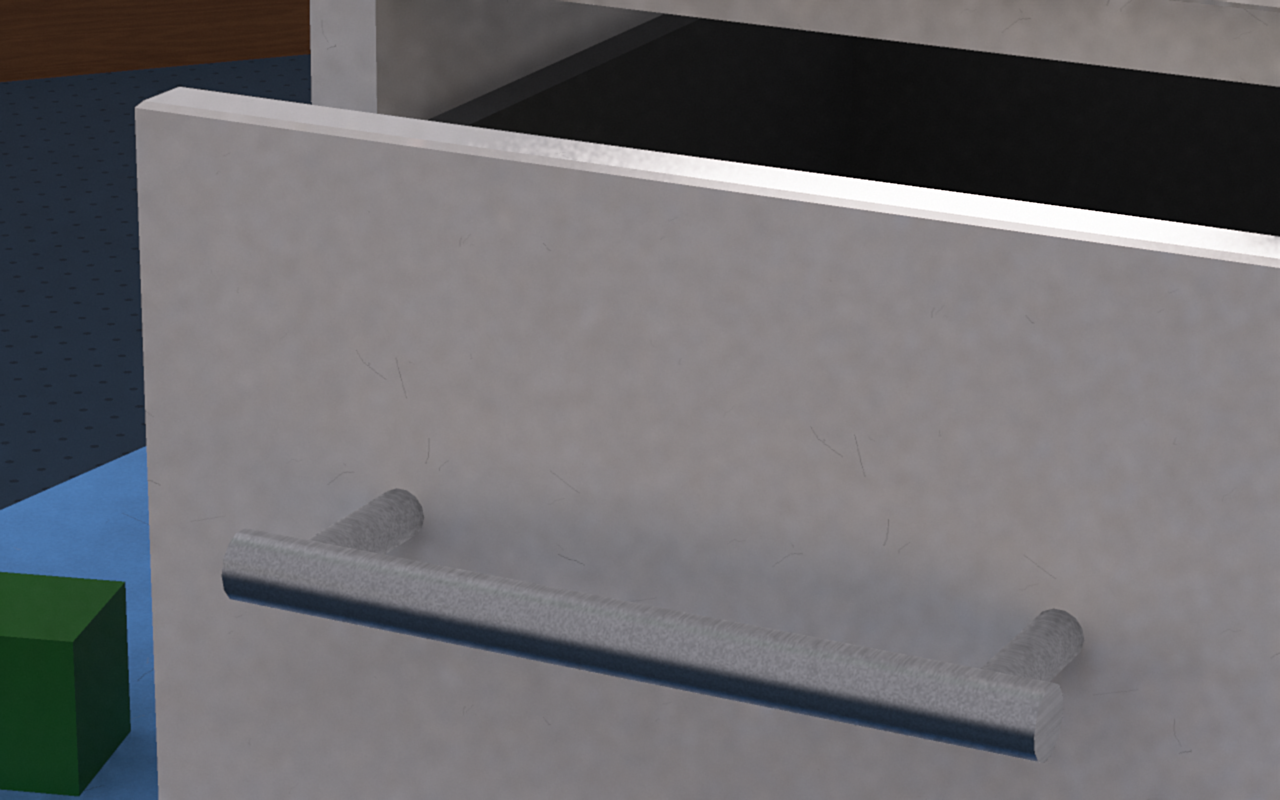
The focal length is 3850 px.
How distant is the spot at pixel x=1279, y=793 from the spot at pixel x=985, y=490? (Unit: centimeters) Answer: The spot at pixel x=1279, y=793 lies at a distance from the spot at pixel x=985, y=490 of about 6 centimetres.
the spot at pixel x=202, y=506 further than 30 centimetres from cam
Return a boolean. Answer: true
Identify whichever of the spot at pixel x=1162, y=75 and the spot at pixel x=1279, y=793 lies farther from the camera. Answer: Of the spot at pixel x=1162, y=75 and the spot at pixel x=1279, y=793, the camera is farther from the spot at pixel x=1162, y=75.
Report the point-to-point distance between the spot at pixel x=452, y=197 and the spot at pixel x=1187, y=462. (Unit: centimeters) Answer: The spot at pixel x=452, y=197 and the spot at pixel x=1187, y=462 are 12 centimetres apart.
What's the depth of the spot at pixel x=1187, y=462 in this frame? (Unit: centimeters) Answer: The camera's distance to the spot at pixel x=1187, y=462 comes out to 53 centimetres.
